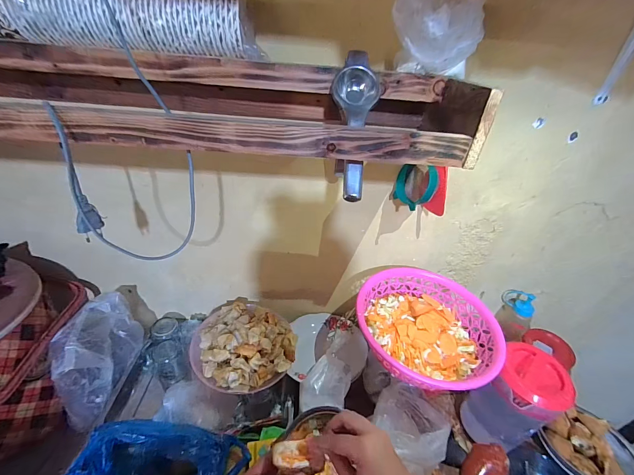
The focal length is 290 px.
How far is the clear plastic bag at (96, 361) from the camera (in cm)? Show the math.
Endpoints: (124, 297), (62, 405)
Actual span ≈ 26.2 cm
Span in pixels = √((124 − 62)² + (405 − 297)²) = 125 px
Depth = focal length × actual span / span in pixels = 290 × 26.2 / 125 = 60.8 cm
